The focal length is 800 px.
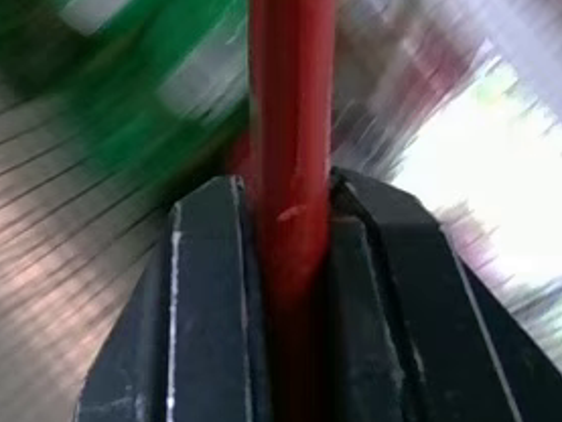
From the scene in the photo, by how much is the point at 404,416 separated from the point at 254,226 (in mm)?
22

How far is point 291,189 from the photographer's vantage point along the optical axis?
2.88 inches

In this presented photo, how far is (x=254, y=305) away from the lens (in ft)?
0.24

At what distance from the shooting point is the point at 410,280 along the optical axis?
7.5 centimetres

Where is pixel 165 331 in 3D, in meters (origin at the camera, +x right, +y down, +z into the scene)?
(-0.010, 0.010, 0.070)

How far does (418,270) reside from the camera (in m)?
0.08

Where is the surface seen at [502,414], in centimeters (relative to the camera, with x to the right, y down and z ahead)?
(1.7, 1.5, 6.5)

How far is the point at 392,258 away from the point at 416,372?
0.042 feet

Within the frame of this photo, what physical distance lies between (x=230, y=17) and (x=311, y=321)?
10.27 inches

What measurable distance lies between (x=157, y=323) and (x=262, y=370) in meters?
0.01

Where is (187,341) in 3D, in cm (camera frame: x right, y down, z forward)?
(-0.8, 1.1, 6.8)

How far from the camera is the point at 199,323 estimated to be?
2.74 inches

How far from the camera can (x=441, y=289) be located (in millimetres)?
74

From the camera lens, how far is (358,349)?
0.07 meters

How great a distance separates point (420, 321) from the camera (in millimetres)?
71

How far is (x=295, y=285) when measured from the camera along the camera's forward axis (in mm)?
76

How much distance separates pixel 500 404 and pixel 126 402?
2.9 centimetres
